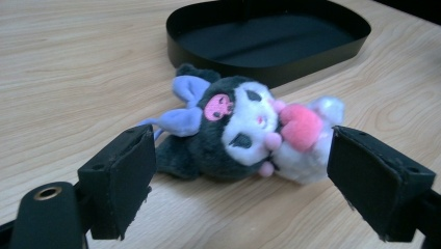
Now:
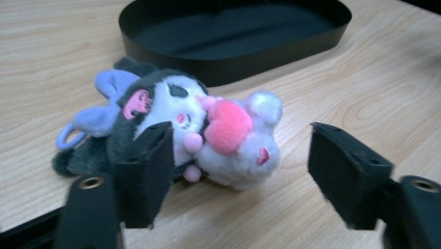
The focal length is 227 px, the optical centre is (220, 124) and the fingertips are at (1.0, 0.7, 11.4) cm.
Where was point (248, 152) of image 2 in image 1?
[324, 149]
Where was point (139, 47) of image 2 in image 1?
[186, 53]
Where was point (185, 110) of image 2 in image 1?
[262, 112]
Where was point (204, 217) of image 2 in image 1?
[273, 209]
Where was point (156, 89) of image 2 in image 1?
[236, 94]
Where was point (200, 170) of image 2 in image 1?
[273, 166]
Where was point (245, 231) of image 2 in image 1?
[313, 220]
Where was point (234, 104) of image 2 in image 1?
[306, 107]
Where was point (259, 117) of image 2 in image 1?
[327, 119]
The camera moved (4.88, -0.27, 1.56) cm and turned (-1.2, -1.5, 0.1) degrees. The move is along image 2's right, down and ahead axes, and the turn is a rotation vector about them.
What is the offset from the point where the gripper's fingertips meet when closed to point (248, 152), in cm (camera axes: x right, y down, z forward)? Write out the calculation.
Same point in image 1: (324, 149)
Lens distortion: small
With the camera's turn undone = (324, 149) rotated by (1.2, 1.5, -0.1) degrees = (331, 144)
Parallax in x = 331 - 248 = 83 px
Pixels from centre = 331 - 220 = 111 px
Depth = (focal length · move right - pixels from centre · move ahead) / parallax = (227 · 4.88 - 111 · 1.56) / 83 = (1107.76 - 173.16) / 83 = 934.6 / 83 = 11.3 cm
Right of the camera = (x - centre x) · depth / focal length = (248 - 220) · 11.3 / 227 = 1.4 cm
Down from the camera = (y - centre y) · depth / focal length = (152 - 124) · 11.3 / 227 = 1.4 cm
From the fingertips = (right, down, depth) - fingertips = (1.4, 1.4, 11.3) - (1.0, 0.7, 11.4) = (0.4, 0.7, -0.1) cm
Between the fingers? yes
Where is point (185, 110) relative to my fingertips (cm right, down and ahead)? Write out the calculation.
Same point in image 1: (262, 112)
Lens distortion: small
With the camera's turn undone = (262, 112) rotated by (1.2, 1.5, -0.1) degrees = (268, 107)
Parallax in x = 268 - 185 = 83 px
Pixels from centre = 268 - 220 = 48 px
Depth = (focal length · move right - pixels from centre · move ahead) / parallax = (227 · 4.88 - 48 · 1.56) / 83 = (1107.76 - 74.88) / 83 = 1032.88 / 83 = 12.4 cm
Right of the camera = (x - centre x) · depth / focal length = (185 - 220) · 12.4 / 227 = -1.9 cm
Down from the camera = (y - centre y) · depth / focal length = (110 - 124) · 12.4 / 227 = -0.8 cm
From the fingertips = (right, down, depth) - fingertips = (-1.9, -0.8, 12.4) - (1.0, 0.7, 11.4) = (-2.9, -1.5, 1.0) cm
Between the fingers? no
